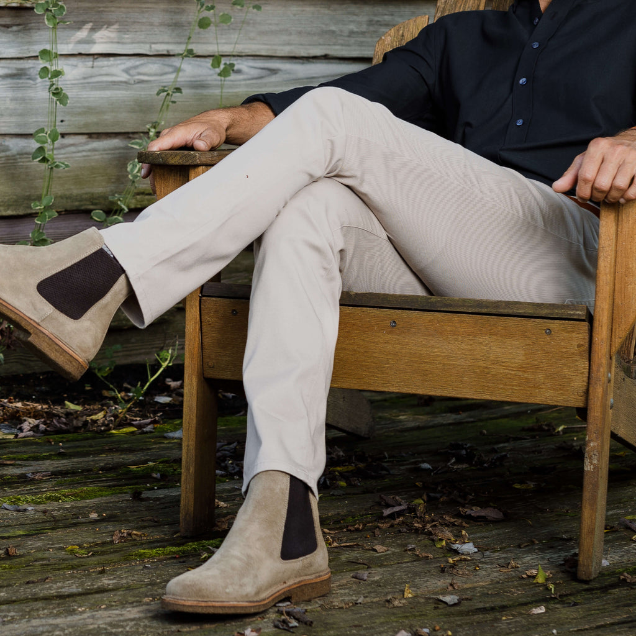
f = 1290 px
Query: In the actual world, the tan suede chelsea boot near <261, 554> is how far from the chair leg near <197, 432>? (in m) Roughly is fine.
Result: About 0.35 meters.
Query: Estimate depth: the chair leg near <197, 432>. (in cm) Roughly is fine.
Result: About 208 centimeters.
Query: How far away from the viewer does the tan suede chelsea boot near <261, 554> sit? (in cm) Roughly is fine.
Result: About 177 centimeters.
